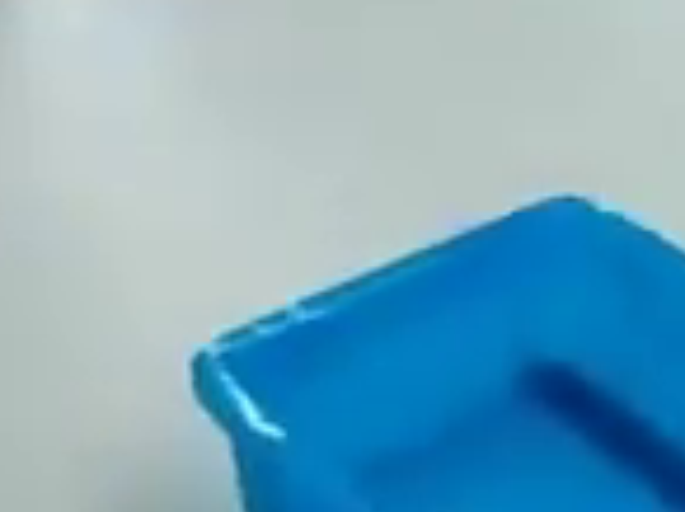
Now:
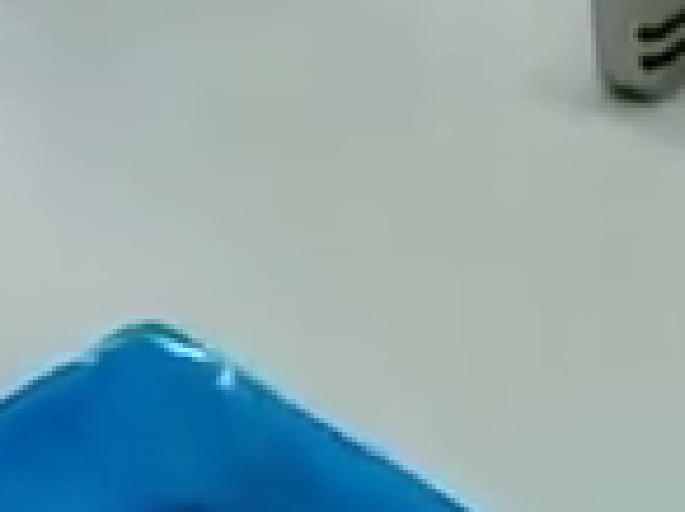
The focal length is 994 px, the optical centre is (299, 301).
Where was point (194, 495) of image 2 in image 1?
[578, 356]
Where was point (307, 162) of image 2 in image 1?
[601, 118]
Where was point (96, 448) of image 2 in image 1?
[517, 295]
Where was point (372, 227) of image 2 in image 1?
[670, 181]
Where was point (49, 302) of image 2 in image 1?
[384, 191]
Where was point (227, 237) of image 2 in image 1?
[542, 166]
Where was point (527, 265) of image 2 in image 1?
out of view
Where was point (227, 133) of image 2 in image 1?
[522, 82]
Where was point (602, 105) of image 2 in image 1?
out of view
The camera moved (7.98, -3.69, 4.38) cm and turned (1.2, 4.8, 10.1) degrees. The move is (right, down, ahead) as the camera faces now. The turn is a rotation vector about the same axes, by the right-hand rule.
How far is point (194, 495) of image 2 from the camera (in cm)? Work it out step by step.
Match in image 1: (578, 356)
Lens distortion: too large to triangulate
Depth ≈ 22.4 cm
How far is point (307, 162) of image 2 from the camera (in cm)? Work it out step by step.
Match in image 1: (601, 118)
Lens distortion: too large to triangulate
Depth ≈ 39.0 cm
